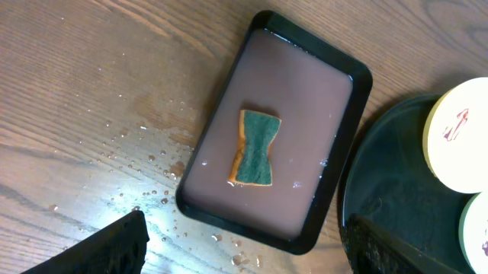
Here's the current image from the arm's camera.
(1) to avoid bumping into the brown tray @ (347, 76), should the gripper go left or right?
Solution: left
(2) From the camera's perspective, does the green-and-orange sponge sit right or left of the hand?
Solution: right
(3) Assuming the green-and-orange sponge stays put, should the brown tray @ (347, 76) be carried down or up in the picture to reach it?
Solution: down
